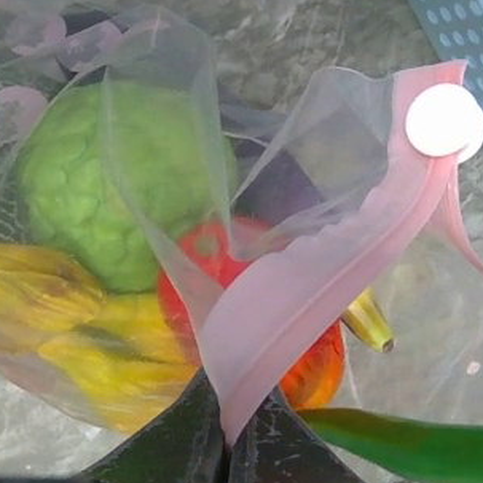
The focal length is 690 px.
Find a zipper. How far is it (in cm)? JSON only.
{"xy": [314, 276], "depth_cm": 12.6}
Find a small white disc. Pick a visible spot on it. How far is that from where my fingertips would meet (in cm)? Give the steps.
Where the fingertips would meet: at (242, 361), depth ≈ 14.9 cm
Small white disc: at (445, 121), depth ≈ 13.8 cm
Ahead = object depth − fingertip depth = 13.8 − 14.9 = -1.1 cm
Right of the fingertips ≈ 4.1 cm
Down from the fingertips ≈ -4.9 cm
Distance = √(ahead² + right² + down²) = √((-1.1)² + 4.1² + (-4.9)²) = 6.5 cm
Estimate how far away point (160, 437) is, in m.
0.09
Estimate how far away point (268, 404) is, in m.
0.11
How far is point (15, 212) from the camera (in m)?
0.22
